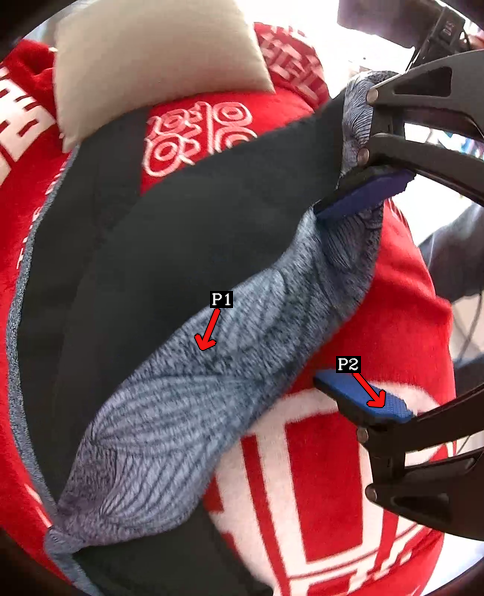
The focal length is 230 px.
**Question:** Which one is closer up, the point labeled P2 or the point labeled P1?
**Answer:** the point labeled P2

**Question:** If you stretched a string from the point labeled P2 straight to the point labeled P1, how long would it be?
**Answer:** 7.7 cm

